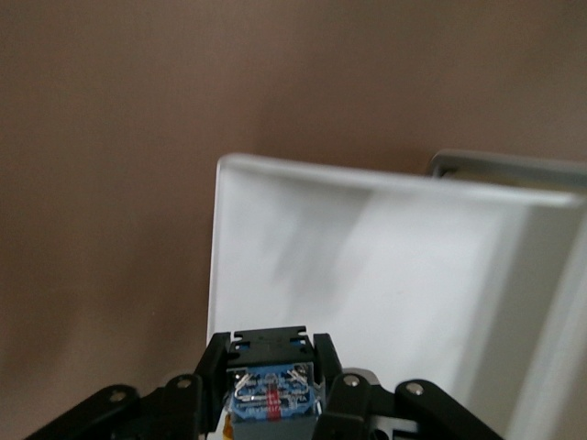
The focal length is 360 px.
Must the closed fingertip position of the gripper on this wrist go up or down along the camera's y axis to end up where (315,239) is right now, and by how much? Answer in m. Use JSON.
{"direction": "up", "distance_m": 0.044}

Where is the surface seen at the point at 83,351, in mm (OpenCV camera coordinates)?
(-186, 114, 309)

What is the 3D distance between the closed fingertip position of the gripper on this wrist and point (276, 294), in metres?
0.147

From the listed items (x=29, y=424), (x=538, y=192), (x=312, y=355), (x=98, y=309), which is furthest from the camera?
(x=29, y=424)

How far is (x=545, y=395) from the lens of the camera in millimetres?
355

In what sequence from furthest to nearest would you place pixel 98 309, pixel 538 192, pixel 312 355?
pixel 98 309, pixel 538 192, pixel 312 355

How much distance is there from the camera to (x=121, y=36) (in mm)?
247

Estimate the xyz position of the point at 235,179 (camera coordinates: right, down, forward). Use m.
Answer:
(-0.049, -0.034, 0.285)

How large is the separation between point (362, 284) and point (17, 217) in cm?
28.0

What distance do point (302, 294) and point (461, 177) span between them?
0.171 meters

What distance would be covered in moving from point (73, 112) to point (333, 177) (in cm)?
19.9

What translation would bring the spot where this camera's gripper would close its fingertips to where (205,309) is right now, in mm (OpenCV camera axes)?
(-70, 20, 156)

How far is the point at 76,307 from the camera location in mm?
296

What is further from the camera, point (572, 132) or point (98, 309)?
point (572, 132)

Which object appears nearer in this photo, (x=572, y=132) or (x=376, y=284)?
(x=376, y=284)

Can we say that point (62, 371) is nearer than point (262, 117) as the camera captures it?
No

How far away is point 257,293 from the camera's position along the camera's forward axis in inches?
12.17

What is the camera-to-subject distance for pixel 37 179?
262 mm

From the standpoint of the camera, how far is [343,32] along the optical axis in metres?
0.275

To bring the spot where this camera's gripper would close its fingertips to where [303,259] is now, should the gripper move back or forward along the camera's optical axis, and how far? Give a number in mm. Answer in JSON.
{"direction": "forward", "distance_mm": 141}

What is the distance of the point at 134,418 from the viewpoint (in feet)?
0.345

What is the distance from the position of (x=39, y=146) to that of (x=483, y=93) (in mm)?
363

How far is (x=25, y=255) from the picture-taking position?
10.89 inches

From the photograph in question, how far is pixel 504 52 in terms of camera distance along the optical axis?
0.305 meters

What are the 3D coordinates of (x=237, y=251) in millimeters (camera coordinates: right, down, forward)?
(-49, 25, 299)

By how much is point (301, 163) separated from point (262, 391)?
204 mm
